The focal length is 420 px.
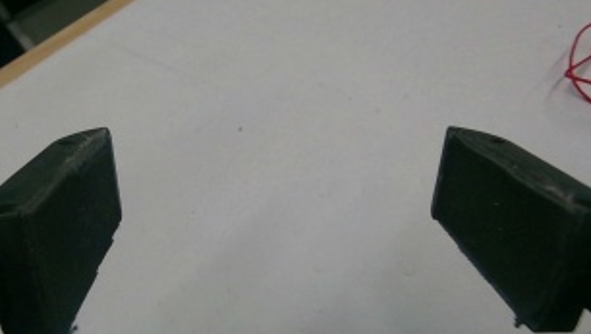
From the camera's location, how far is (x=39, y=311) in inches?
2.70

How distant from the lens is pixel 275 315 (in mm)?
167

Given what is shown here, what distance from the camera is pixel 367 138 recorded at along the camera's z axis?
223mm

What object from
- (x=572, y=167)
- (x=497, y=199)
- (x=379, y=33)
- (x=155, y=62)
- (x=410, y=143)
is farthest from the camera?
(x=155, y=62)

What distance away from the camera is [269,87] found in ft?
0.883

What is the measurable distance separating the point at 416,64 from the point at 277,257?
14.5 cm

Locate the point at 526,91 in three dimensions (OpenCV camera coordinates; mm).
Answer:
(115, -38, 223)

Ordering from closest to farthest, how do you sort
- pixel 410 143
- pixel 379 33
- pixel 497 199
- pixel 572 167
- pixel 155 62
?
1. pixel 497 199
2. pixel 572 167
3. pixel 410 143
4. pixel 379 33
5. pixel 155 62

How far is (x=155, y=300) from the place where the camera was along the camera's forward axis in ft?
0.594

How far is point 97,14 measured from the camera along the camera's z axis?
458mm

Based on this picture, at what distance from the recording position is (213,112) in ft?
0.865

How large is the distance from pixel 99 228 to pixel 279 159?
0.141 m

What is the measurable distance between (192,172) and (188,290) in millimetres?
72

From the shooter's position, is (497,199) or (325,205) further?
(325,205)

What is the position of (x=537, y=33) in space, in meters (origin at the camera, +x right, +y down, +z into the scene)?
(0.135, -0.075, 0.251)

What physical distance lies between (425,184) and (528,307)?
11.6 centimetres

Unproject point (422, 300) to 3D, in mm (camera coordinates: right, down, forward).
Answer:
(47, 50, 161)

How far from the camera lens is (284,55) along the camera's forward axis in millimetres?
291

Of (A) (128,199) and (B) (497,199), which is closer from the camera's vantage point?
(B) (497,199)

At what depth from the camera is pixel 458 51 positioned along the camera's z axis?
0.837ft

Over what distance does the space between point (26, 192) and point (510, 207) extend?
9.2 centimetres

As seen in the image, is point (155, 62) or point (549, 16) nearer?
point (549, 16)

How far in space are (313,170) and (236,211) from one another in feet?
0.145
